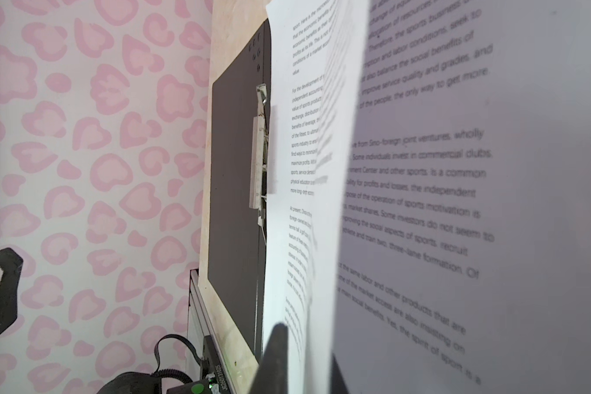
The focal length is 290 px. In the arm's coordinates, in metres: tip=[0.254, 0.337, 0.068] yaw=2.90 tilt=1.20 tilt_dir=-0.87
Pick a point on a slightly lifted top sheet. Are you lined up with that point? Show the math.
Slightly lifted top sheet: at (467, 181)
Where the gripper would land if it went straight down: (412, 312)
Gap right in the image ≈ 0.026 m
Gap up in the image ≈ 0.048 m
Image right, in the arm's axes = (cos(yaw), sin(yaw)) = (cos(2.90), sin(2.90)) = (-0.971, 0.239)
Image up, in the arm's axes = (-sin(yaw), cos(yaw)) = (-0.239, -0.971)
Move = gap right × image right + gap up × image up = 0.026 × (-0.971, 0.239) + 0.048 × (-0.239, -0.971) = (-0.037, -0.040) m
Goal = tip + move = (0.254, 0.337) + (-0.037, -0.040) = (0.217, 0.297) m
Length of the move = √((-0.037)² + (-0.040)²) = 0.054 m
Lined up (within 0.02 m)? 0.054 ≥ 0.02, so no
